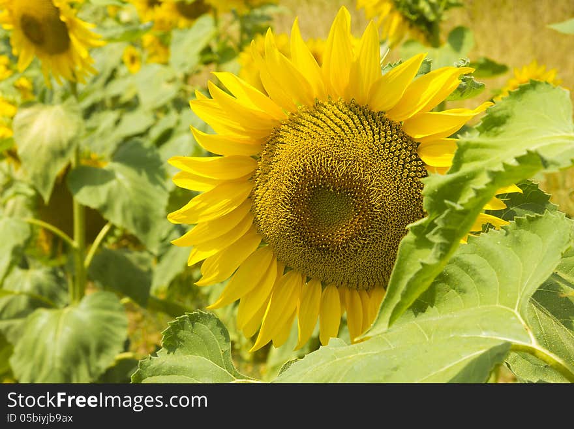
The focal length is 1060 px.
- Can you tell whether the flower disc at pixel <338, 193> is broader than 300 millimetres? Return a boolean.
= False
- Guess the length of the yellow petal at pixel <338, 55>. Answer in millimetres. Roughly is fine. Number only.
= 74
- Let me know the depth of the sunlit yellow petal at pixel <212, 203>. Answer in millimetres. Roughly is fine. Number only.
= 912
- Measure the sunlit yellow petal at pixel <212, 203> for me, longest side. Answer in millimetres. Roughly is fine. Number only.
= 77
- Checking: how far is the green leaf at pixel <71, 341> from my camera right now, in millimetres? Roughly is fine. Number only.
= 1474
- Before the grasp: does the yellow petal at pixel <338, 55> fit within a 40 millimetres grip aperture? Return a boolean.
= True
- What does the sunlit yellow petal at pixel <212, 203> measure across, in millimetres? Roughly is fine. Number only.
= 24
